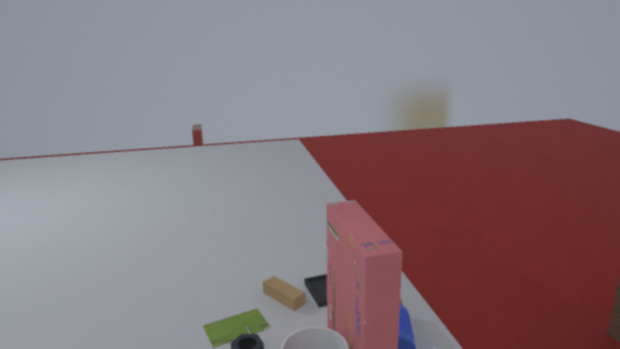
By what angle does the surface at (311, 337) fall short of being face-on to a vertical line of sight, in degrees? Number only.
89

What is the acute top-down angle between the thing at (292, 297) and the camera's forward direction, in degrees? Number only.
45

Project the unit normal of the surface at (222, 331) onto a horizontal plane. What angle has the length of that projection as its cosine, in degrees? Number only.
90

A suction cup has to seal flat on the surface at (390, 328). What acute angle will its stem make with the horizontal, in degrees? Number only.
0

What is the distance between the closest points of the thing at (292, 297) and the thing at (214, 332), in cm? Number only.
3.4

